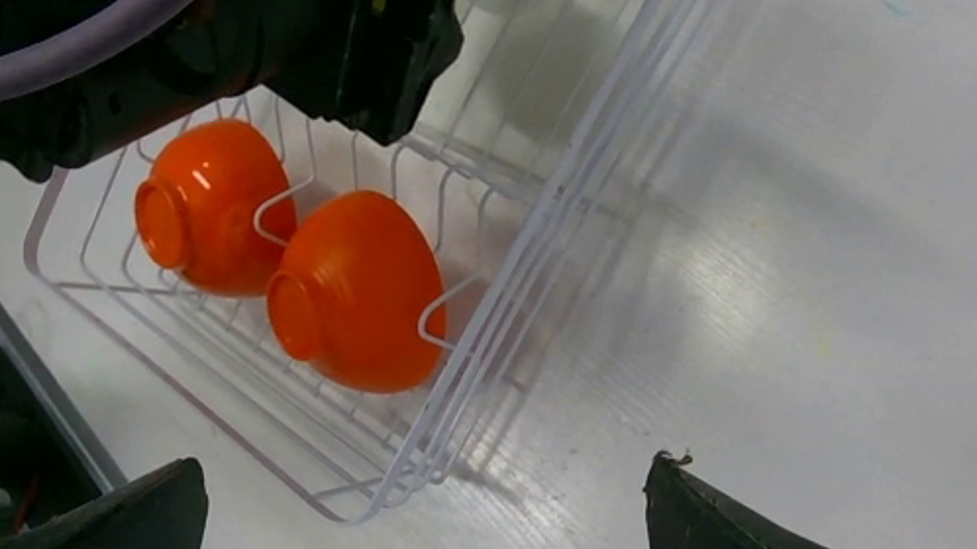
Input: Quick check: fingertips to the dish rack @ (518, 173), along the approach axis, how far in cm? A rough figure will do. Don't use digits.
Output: thirty-one centimetres
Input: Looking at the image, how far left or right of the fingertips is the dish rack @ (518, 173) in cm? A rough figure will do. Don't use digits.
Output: four centimetres to the right
